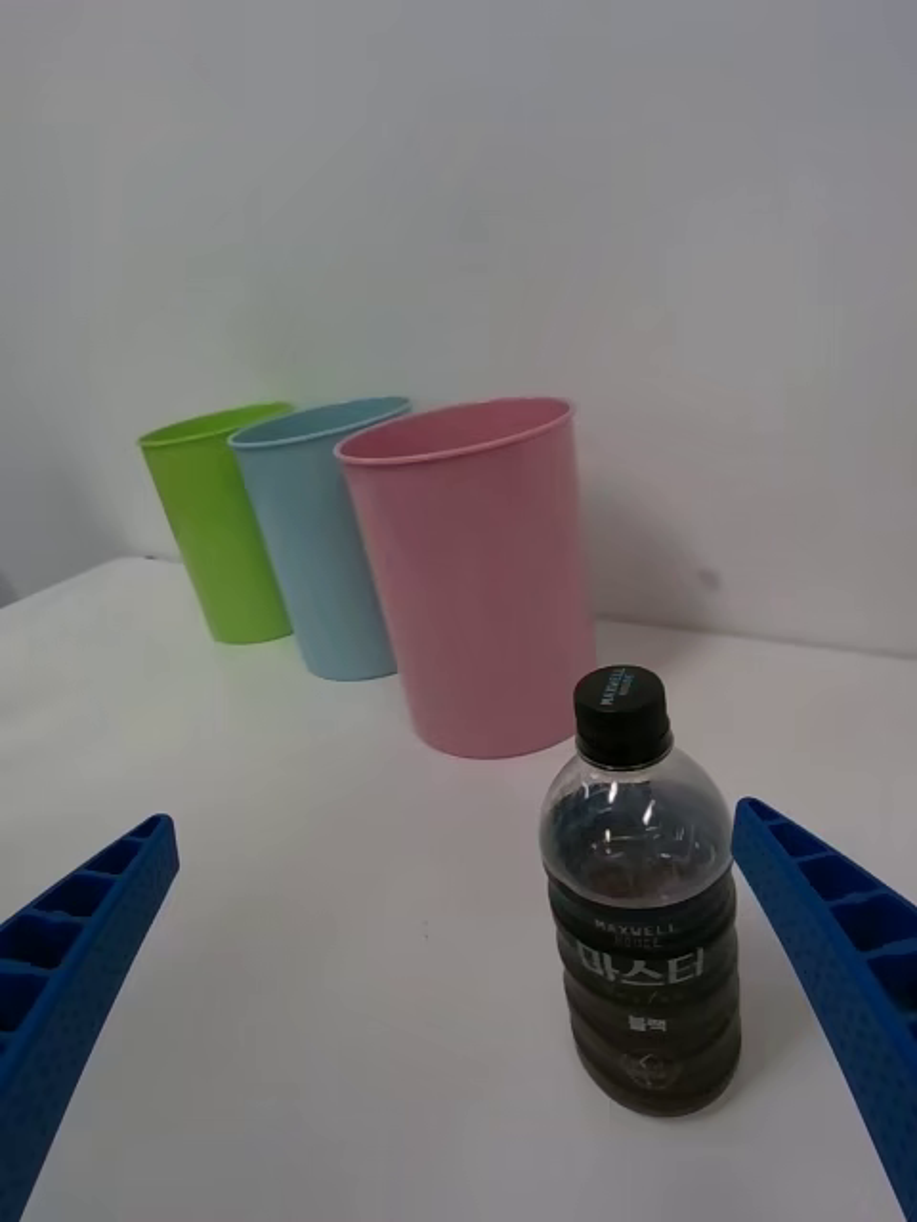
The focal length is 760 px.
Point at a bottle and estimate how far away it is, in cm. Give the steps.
Location: (640, 917)
Edges: (549, 898), (734, 884)
Apparent size = sqrt((734 - 549)^2 + (898 - 884)^2) = 186 px
Actual size: about 6.4 cm
Depth = focal length * actual size / apparent size = 760 * 6.4 / 186 = 26.2 cm
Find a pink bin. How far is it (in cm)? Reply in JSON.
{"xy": [480, 573], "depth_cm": 46.9}
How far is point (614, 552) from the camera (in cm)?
66.1
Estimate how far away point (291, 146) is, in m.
0.673
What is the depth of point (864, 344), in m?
0.480
